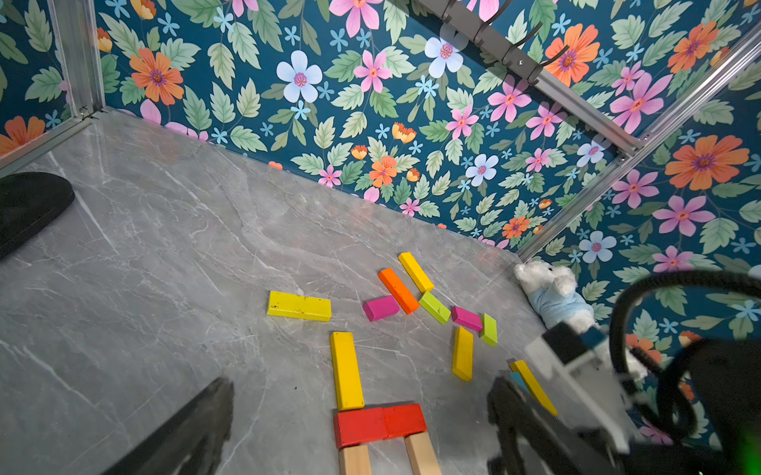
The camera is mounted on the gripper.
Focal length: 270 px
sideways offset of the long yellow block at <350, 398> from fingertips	Left 2.2 centimeters.
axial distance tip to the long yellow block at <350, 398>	14.1 centimeters.
